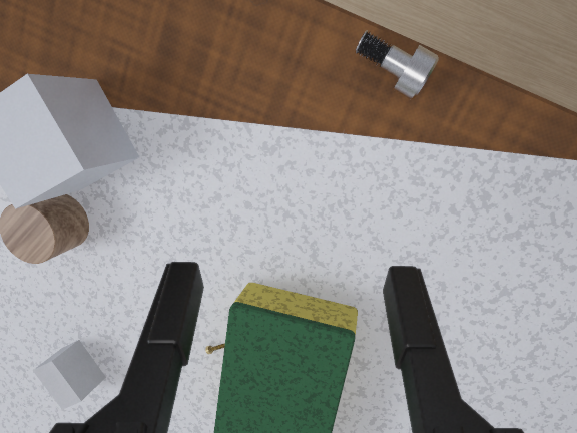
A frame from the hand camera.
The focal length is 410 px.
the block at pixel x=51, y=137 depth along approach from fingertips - 8.5 centimeters
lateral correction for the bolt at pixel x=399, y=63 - 4.9 centimeters to the right
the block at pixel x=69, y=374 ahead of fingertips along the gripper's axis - 3.9 centimeters
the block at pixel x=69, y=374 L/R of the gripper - left
